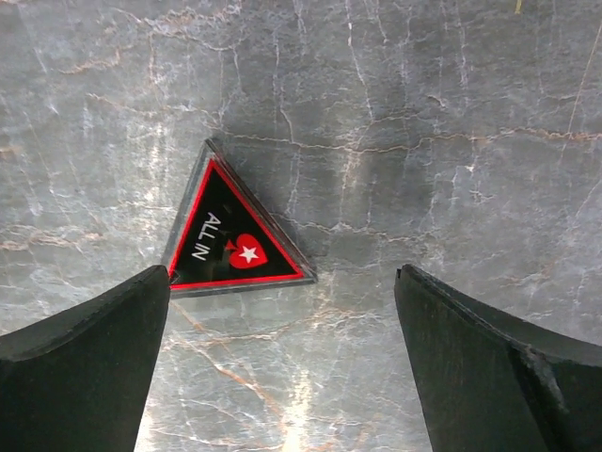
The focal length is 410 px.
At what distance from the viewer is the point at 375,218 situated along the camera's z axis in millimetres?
164

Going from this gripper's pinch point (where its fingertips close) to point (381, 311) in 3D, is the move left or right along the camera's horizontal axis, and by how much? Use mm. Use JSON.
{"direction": "right", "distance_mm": 42}

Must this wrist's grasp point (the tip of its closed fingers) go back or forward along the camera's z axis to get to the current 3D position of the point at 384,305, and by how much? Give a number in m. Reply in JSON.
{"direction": "forward", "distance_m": 0.028}

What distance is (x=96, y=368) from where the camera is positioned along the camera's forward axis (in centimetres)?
9.1

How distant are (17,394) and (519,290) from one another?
7.05 inches

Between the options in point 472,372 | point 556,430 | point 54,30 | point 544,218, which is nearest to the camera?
point 556,430

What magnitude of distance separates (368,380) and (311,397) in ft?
0.091

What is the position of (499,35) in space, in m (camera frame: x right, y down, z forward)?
(0.069, -0.067, 0.144)

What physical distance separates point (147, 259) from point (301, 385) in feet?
0.299

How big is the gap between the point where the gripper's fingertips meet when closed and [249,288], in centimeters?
2.4

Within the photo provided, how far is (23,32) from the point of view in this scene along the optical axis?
139 mm

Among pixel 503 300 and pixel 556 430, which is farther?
pixel 503 300

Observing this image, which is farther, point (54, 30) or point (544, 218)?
point (544, 218)

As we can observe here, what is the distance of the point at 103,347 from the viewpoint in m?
0.095

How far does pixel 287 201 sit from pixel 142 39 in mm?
78

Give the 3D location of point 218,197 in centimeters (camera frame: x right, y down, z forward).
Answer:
(-3.1, -1.1, 15.3)

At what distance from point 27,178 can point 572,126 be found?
0.690 ft

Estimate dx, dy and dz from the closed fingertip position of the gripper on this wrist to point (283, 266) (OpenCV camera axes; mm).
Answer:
(0, -1, 16)

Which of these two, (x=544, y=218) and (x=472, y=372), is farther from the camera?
(x=544, y=218)

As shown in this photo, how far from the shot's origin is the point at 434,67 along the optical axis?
0.482 feet

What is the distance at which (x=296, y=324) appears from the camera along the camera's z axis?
17.9 centimetres

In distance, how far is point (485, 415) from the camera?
0.085 m

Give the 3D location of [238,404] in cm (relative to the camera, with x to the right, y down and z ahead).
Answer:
(-3.0, 8.5, 19.2)

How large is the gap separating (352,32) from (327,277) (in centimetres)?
9.4

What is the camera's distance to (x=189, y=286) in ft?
0.544

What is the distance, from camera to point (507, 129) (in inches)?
6.08

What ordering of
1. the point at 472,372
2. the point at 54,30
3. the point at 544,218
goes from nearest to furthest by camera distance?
1. the point at 472,372
2. the point at 54,30
3. the point at 544,218
